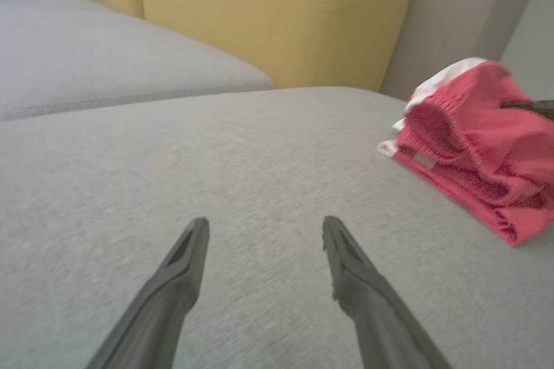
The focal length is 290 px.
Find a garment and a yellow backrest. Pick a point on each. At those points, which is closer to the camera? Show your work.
Garment: pixel (487, 148), depth ~ 22.6 cm
Yellow backrest: pixel (275, 25), depth ~ 68.1 cm
Compare the depths: 22.6 < 68.1
Closer to the camera: garment
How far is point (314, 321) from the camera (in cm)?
13.6
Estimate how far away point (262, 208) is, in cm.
18.9
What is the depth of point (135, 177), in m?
0.20
